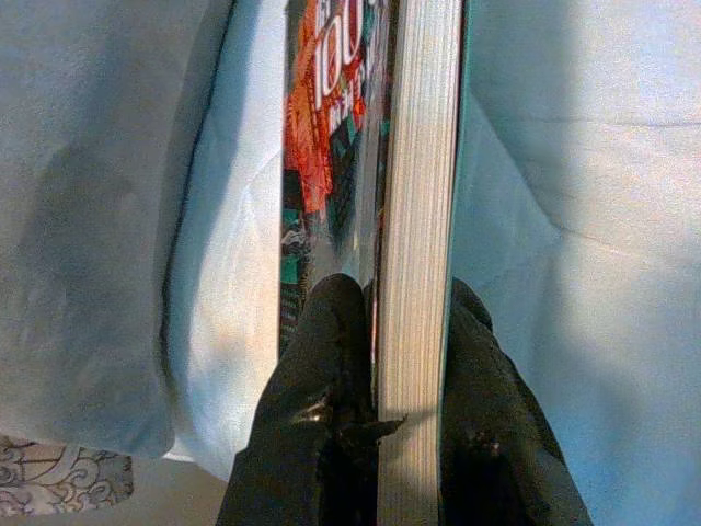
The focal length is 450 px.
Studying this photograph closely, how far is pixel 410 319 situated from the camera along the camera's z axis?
0.215 ft

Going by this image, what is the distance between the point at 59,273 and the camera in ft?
0.686

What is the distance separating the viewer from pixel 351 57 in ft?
0.379

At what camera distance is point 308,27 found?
16.6cm

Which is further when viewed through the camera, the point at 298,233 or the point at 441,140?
the point at 298,233

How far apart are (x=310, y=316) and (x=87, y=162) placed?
177mm

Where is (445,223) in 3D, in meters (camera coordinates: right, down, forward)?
(0.014, -0.005, 0.067)

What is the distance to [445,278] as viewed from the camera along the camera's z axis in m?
0.066

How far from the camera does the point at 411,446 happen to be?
2.49 inches

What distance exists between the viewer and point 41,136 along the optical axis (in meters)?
0.187

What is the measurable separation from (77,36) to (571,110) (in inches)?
7.73

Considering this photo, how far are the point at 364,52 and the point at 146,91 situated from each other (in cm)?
16.2

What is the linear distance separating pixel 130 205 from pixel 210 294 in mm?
77

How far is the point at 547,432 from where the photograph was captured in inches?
2.43

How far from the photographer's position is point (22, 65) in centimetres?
17.9

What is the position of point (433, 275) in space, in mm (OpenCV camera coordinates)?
(12, 2, 66)

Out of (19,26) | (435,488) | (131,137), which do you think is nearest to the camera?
(435,488)

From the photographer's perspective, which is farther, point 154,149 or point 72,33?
point 154,149

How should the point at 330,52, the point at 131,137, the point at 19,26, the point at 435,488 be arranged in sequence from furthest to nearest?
the point at 131,137 > the point at 19,26 > the point at 330,52 > the point at 435,488

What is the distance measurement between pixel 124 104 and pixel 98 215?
5.5 centimetres

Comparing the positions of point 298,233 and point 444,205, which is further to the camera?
point 298,233

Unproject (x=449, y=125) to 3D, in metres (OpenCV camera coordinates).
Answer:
(0.015, -0.021, 0.068)
